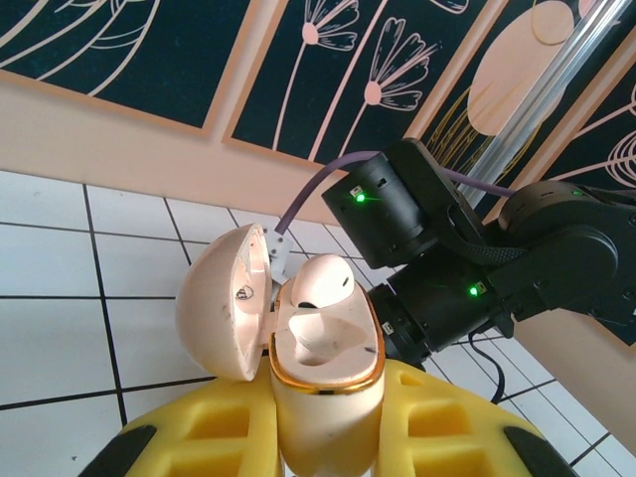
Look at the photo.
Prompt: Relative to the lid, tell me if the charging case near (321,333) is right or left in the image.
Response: right

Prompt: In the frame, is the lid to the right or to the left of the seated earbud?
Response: left

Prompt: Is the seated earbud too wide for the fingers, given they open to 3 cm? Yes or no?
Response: no

